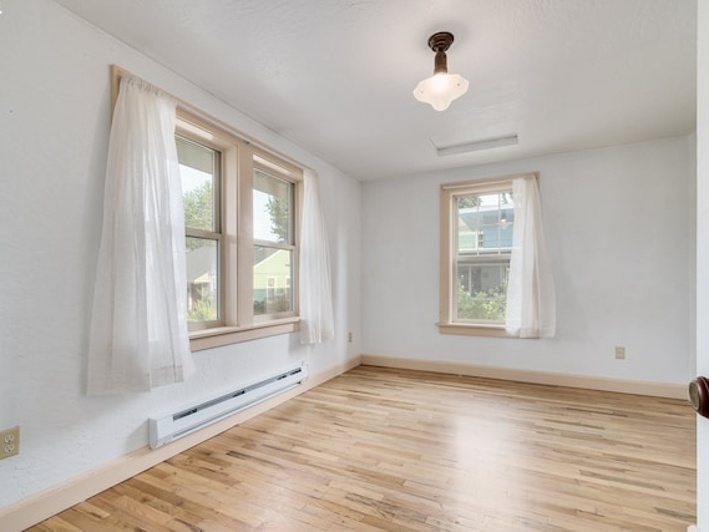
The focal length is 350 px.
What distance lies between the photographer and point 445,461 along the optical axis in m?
2.03

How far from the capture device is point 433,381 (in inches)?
144

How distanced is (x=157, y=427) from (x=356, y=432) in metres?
1.26

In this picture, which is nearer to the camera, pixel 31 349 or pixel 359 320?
pixel 31 349

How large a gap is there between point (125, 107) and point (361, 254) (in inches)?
123

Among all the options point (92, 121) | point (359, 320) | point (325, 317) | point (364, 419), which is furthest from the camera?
point (359, 320)

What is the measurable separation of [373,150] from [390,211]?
1050mm

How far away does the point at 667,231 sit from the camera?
3.25 meters

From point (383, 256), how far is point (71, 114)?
3.33 metres

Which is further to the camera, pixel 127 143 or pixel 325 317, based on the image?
pixel 325 317

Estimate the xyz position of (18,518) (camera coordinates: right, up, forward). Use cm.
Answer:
(-142, -106, 141)

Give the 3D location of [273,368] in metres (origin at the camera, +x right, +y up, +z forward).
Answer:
(-0.70, -0.88, 2.96)

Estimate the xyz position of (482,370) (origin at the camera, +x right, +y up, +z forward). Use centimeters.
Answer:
(140, -115, 384)

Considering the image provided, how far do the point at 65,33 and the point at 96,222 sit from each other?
3.00 feet

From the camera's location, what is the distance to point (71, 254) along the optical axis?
1.64 meters

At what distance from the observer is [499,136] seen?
322 cm

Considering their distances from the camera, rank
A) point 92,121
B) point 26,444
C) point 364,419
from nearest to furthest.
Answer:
point 26,444 < point 92,121 < point 364,419

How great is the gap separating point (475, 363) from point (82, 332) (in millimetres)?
3560

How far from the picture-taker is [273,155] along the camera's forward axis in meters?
3.01

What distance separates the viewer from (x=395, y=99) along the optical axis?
2515 millimetres

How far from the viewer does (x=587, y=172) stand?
11.5ft

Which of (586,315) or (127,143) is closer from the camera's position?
(127,143)

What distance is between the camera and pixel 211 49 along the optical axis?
1946 mm
